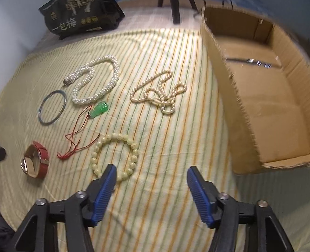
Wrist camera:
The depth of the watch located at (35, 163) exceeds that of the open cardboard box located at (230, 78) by 6.4 cm.
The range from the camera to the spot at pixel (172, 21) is 26.3 cm.
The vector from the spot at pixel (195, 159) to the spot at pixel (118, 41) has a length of 25.3 cm.
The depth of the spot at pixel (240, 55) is 19.1 cm.
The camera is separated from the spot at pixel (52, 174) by 16.4 cm.
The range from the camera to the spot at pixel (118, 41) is 24.4 cm.
